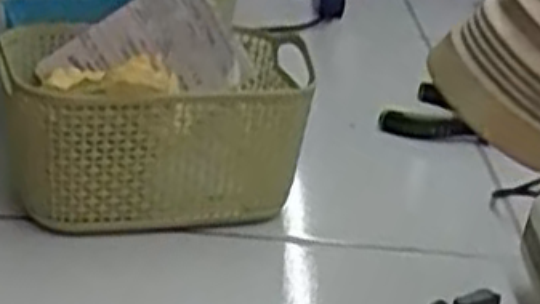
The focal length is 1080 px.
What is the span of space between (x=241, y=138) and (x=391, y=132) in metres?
0.183

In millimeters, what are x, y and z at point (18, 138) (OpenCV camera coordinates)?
(-128, -7, 544)

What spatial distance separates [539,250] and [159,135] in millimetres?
191

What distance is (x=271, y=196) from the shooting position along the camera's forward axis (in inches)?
22.92

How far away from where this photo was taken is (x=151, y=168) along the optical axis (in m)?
0.545

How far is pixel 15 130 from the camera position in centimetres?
54.1

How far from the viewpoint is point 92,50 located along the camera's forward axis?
594 mm

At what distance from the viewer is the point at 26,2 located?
737 mm

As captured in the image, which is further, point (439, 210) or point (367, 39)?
point (367, 39)

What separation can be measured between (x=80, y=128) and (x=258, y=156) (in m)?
0.097

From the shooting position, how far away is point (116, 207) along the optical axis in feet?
1.799

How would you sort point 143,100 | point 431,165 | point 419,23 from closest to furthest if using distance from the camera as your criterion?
point 143,100 < point 431,165 < point 419,23

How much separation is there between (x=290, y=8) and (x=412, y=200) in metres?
0.283

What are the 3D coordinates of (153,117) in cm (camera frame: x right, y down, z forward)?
(-5.7, -1.7, 52.4)

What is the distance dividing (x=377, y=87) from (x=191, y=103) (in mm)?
396

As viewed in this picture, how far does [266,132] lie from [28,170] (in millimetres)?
124

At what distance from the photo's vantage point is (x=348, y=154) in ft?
2.458

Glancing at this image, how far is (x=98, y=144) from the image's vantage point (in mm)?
529

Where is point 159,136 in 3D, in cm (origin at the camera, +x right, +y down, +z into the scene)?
(-5.5, -0.8, 53.6)

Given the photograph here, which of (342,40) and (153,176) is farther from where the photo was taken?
(342,40)

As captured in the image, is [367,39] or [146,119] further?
[367,39]

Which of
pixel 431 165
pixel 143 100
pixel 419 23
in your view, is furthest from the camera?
pixel 419 23

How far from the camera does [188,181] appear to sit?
0.555m
